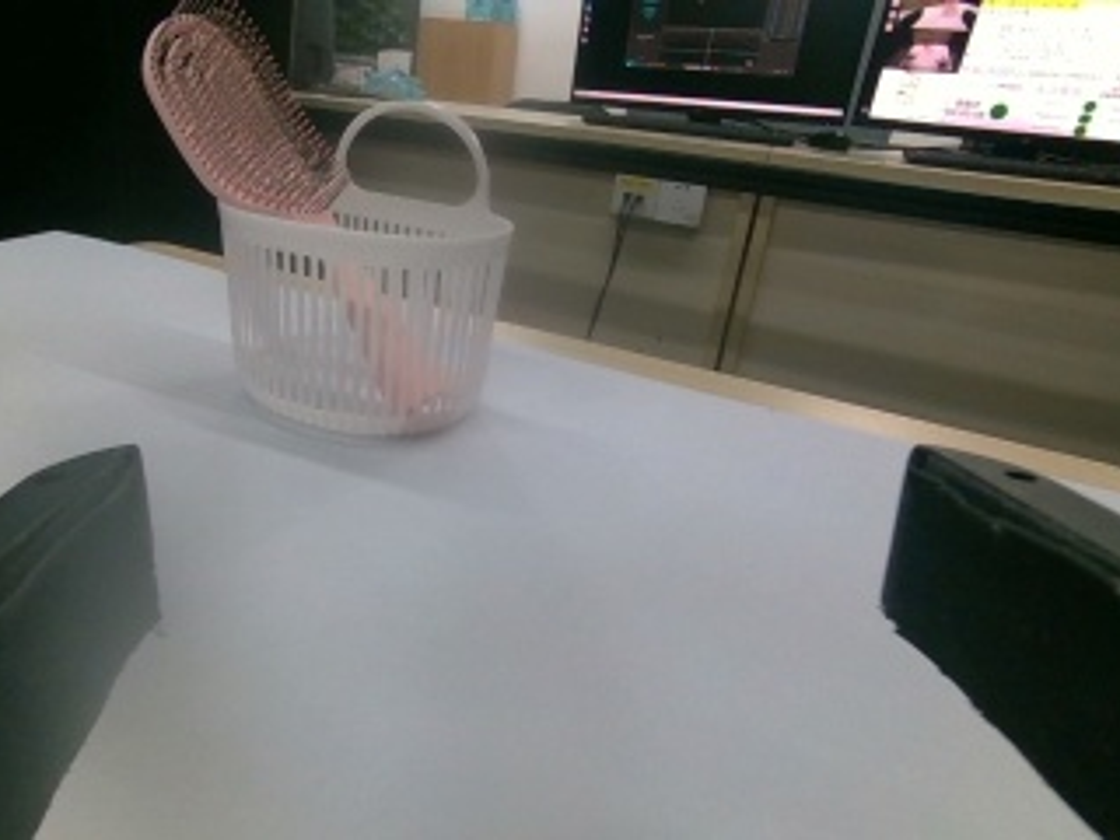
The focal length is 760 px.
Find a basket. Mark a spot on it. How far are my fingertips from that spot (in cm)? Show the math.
Where the fingertips would meet: pixel (510, 463), depth ≈ 11.2 cm
Basket: pixel (365, 288), depth ≈ 31.2 cm
Ahead = object depth - fingertip depth = 31.2 - 11.2 = 20.0 cm
Right of the fingertips ≈ -4.3 cm
Down from the fingertips ≈ -6.0 cm
Straight-line distance = √(ahead² + right² + down²) = √(20.0² + (-4.3)² + (-6.0)²) = 21.3 cm
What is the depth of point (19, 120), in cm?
105.0
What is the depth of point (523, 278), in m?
1.622
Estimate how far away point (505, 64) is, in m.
2.682
